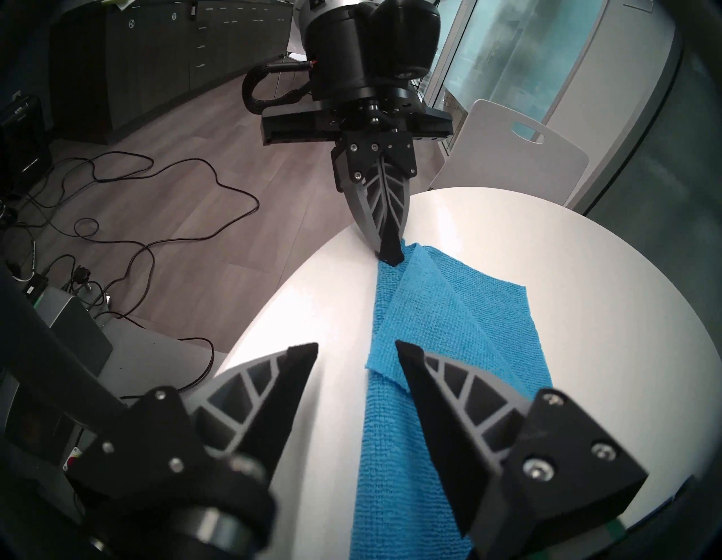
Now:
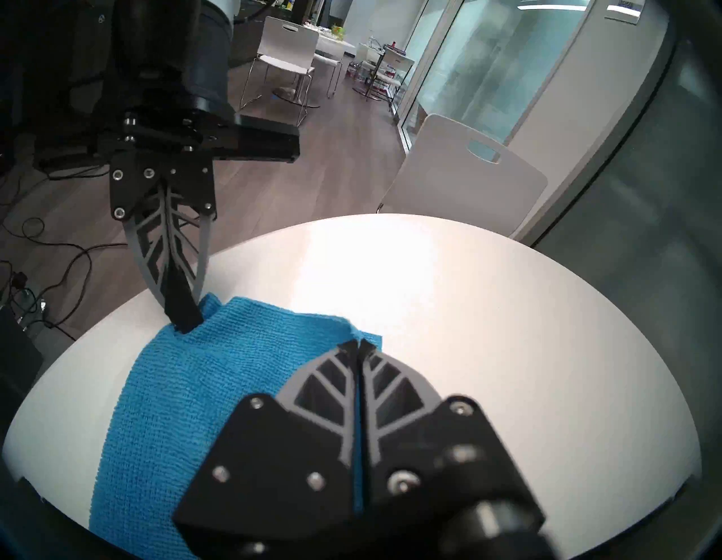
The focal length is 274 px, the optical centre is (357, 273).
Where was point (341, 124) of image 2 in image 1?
hidden
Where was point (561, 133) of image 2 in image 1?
[597, 112]
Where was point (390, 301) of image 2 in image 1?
[501, 250]
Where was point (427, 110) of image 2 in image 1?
[455, 95]
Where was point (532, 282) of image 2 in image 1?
[596, 243]
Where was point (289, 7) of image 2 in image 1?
hidden
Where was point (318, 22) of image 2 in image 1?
hidden
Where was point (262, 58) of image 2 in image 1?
[291, 56]
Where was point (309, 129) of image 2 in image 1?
hidden
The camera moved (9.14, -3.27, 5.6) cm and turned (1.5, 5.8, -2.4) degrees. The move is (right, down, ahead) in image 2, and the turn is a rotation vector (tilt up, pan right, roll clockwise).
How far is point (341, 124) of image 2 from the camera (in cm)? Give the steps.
Match in image 1: hidden, so can't triangulate
Depth ≈ 293.9 cm
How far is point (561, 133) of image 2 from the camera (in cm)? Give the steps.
Match in image 1: (597, 112)
Lens distortion: too large to triangulate
Depth ≈ 92.6 cm
